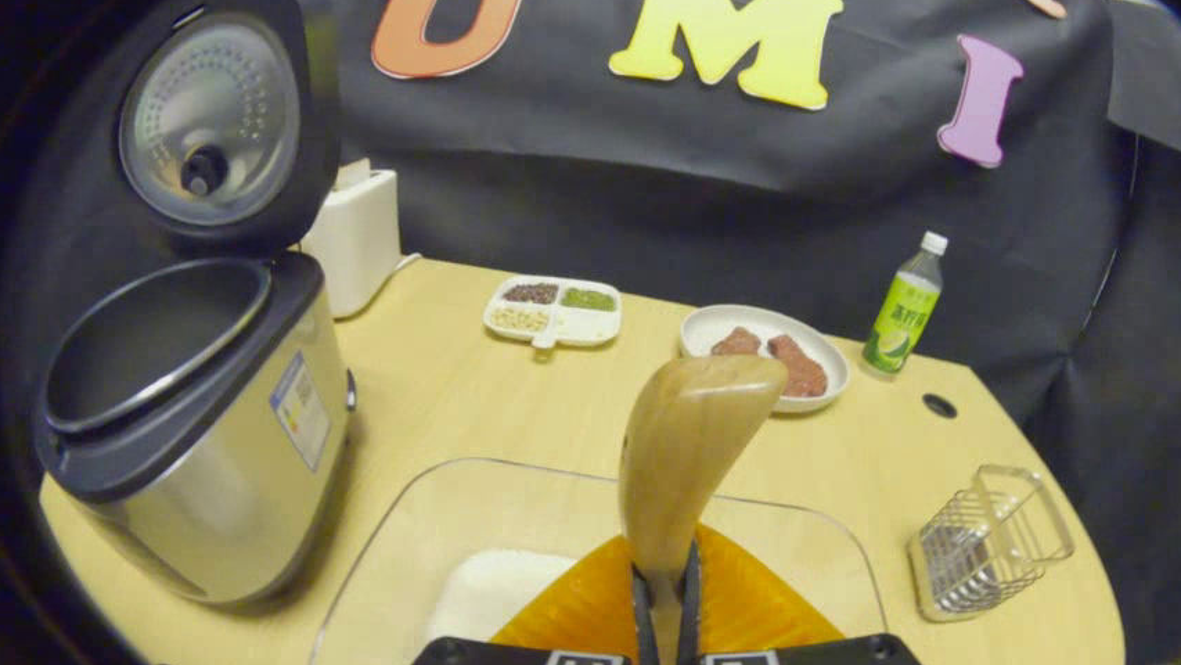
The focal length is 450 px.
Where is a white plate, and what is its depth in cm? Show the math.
Pixel: (580, 329)
Edges: (485, 308), (621, 317)
Apparent span = sqrt((621 - 485)^2 + (317 - 308)^2) = 136 px
Physical span ≈ 16.6 cm
Distance = focal length * physical span / apparent span = 450 * 16.6 / 136 = 54.9 cm
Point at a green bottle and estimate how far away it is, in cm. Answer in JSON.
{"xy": [913, 294], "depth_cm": 48.2}
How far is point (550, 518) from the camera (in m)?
0.28
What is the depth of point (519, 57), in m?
0.53
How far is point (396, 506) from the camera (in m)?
0.26
